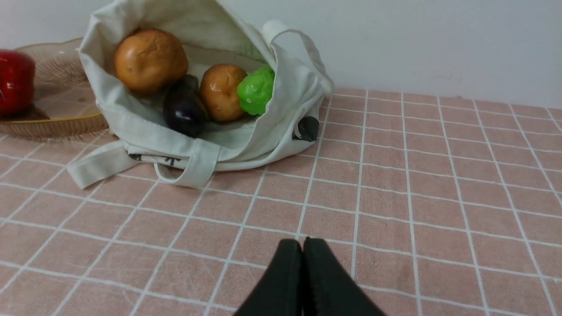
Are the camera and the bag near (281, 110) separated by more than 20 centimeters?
yep
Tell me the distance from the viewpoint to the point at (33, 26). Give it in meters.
approx. 0.595 meters
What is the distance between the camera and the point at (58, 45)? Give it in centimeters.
approx. 51.9 centimeters
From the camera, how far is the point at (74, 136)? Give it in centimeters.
approx. 44.5 centimeters
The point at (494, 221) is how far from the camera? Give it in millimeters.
approx. 374 millimeters
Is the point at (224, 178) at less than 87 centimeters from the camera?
yep
